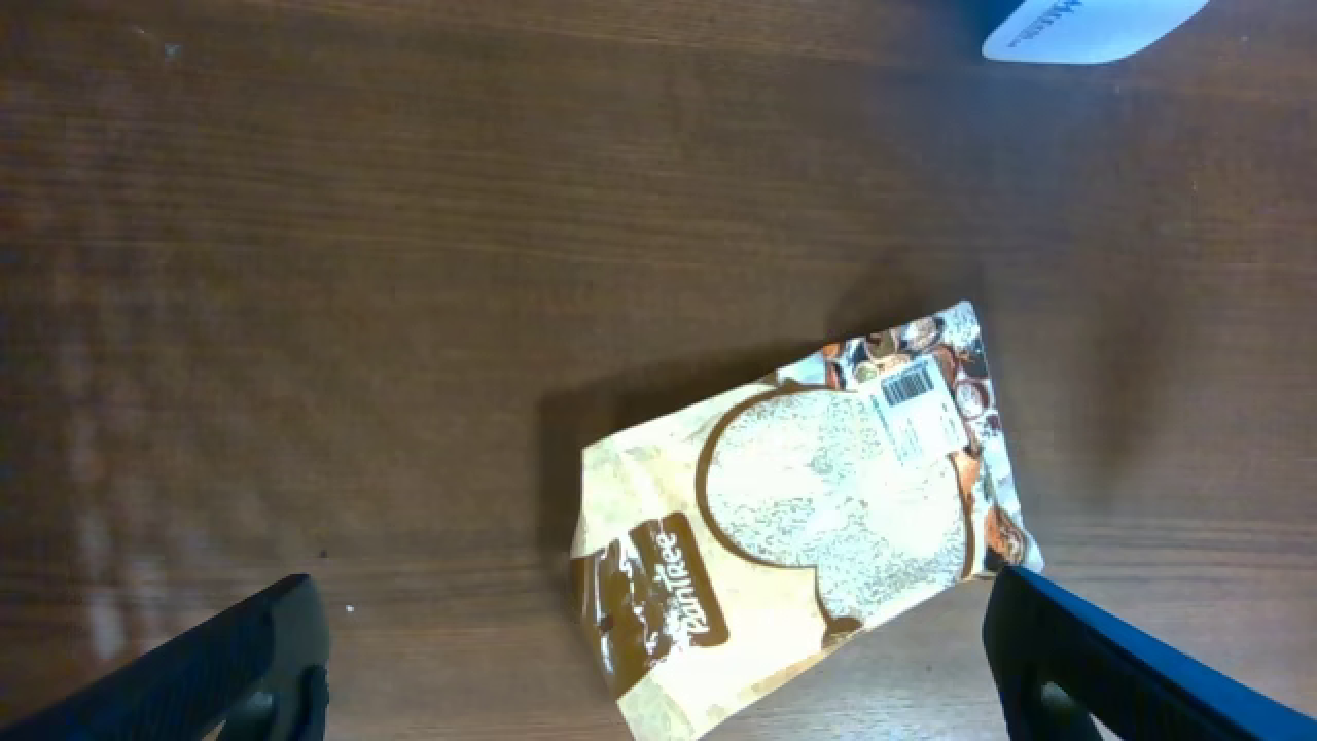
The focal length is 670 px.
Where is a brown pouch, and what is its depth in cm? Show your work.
Pixel: (803, 503)
Edge pixels: (582, 616), (1002, 442)
Span in pixels = √((1002 - 582)² + (616 - 442)²) = 455 px
Real span ≈ 22.7 cm
Depth = focal length × real span / span in pixels = 670 × 22.7 / 455 = 33.4 cm
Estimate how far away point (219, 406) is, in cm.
29.8
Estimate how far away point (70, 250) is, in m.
0.285
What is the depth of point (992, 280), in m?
0.355
